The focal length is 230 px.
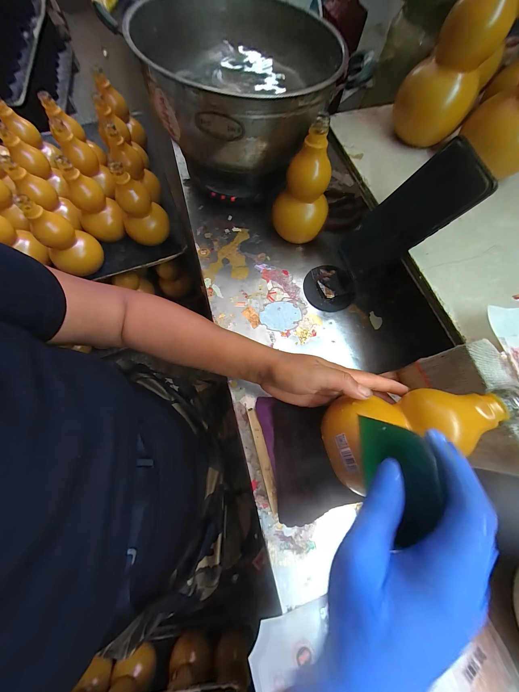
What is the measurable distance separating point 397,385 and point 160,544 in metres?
0.349

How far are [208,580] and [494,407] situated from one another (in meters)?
0.448

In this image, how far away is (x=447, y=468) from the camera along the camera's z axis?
0.454 ft

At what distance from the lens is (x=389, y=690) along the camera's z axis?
110mm

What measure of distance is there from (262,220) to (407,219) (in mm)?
267

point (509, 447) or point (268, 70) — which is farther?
point (268, 70)

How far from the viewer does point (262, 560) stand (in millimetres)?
794

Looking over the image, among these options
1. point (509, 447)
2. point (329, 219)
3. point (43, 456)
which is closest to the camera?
point (43, 456)

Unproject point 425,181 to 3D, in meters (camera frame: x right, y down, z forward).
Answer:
(0.191, -0.190, 0.270)

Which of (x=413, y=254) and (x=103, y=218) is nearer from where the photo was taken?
(x=413, y=254)

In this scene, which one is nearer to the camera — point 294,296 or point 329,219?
point 294,296

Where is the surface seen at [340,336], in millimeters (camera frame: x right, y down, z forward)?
(139, -17, 401)

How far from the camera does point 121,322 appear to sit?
0.955 feet

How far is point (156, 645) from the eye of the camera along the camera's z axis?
594 mm

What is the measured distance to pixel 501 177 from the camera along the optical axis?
1.069 feet

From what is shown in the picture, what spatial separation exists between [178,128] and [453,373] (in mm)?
494

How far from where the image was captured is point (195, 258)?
0.840 m

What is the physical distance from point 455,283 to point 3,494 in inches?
17.79

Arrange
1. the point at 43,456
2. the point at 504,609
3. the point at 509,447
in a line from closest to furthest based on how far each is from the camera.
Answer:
the point at 43,456
the point at 509,447
the point at 504,609

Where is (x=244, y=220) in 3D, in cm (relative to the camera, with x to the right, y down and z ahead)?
(-2.9, -24.9, 46.4)

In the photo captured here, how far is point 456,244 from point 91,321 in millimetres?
455

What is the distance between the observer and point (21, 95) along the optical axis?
3.085 ft

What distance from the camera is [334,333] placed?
40.2 centimetres
